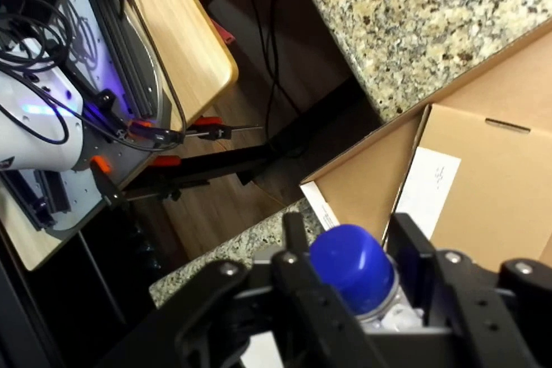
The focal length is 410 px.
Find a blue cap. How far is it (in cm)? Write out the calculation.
Location: (349, 258)
Edge pixels: (323, 233), (385, 297)
Apparent size = √((385 - 323)² + (297 - 233)²) = 89 px
Actual size ≈ 3.6 cm
Depth = focal length · actual size / apparent size = 410 · 3.6 / 89 = 16.6 cm
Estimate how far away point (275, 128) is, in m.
1.616
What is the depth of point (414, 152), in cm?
48.6
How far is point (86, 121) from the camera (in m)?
0.642
